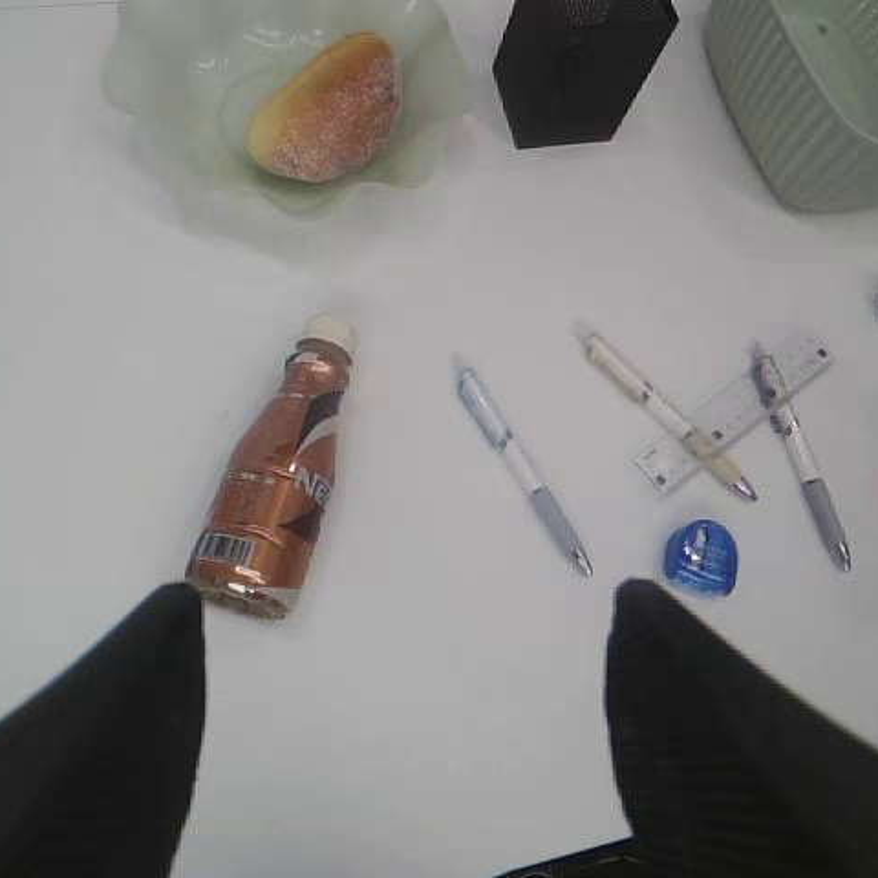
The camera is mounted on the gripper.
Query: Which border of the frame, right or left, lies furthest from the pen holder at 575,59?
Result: left
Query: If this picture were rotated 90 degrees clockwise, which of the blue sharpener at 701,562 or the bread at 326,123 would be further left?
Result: the blue sharpener
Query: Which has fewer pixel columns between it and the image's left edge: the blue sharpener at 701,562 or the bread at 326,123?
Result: the bread
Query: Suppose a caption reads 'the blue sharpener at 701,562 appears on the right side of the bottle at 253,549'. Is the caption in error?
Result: no
